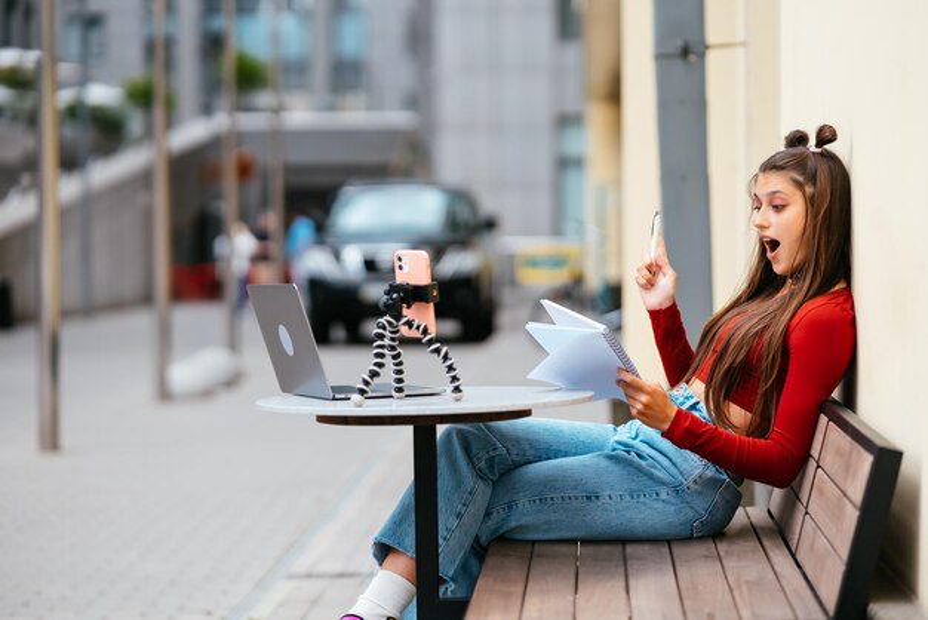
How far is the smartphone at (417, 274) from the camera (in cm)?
448.8
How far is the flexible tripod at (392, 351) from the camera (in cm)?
443.4
